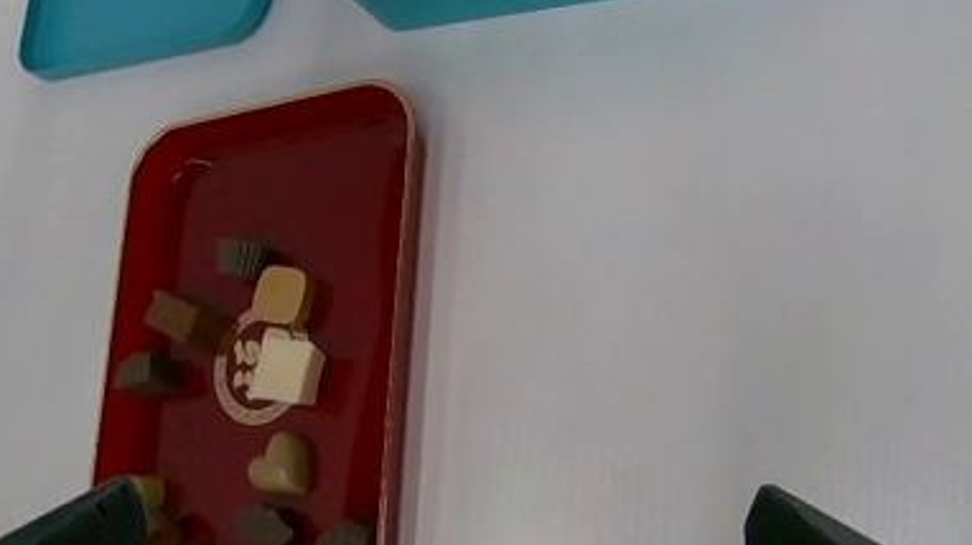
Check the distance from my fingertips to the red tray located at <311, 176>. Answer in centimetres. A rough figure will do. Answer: about 34 cm
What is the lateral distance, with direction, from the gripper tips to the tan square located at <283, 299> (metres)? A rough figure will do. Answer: 0.08 m left
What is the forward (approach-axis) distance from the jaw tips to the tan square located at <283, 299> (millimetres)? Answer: about 225 mm
